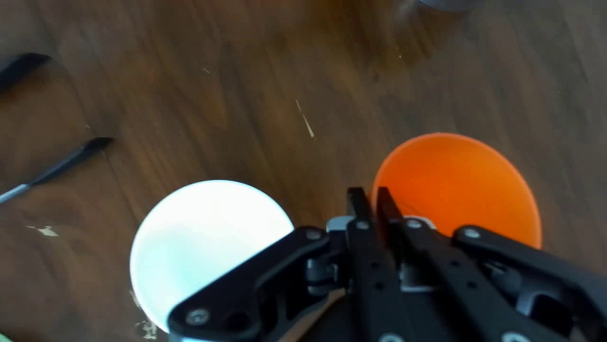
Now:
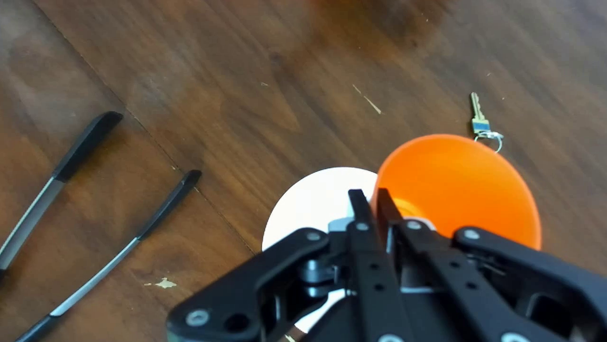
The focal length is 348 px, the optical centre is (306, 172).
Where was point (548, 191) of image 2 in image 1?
hidden
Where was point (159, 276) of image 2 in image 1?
[43, 223]
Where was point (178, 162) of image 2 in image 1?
[93, 122]
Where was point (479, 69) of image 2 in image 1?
[430, 124]
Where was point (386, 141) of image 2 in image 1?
[306, 165]
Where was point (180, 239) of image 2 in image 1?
[73, 195]
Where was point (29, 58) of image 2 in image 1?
out of view
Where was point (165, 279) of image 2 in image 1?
[48, 227]
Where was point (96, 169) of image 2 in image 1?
[10, 103]
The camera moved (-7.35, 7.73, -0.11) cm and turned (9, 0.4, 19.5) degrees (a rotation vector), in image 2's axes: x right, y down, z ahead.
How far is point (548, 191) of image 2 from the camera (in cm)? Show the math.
Same point in image 1: hidden, so can't triangulate
Depth by eye ≈ 35.6 cm
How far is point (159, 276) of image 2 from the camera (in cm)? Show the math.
Same point in image 1: (43, 223)
Lens distortion: small
Without the rotation = (43, 223) rotated by (-9, -0.4, -19.5) degrees = (68, 373)
Parallax in y = 373 - 276 = 97 px
Pixels from centre = 373 - 172 = 201 px
Depth = (focal length · move down - pixels from centre · move ahead) / parallax = (348 · 7.73 - 201 · (-0.11)) / 97 = (2690.04 - (-22.11)) / 97 = 2712.15 / 97 = 28.0 cm
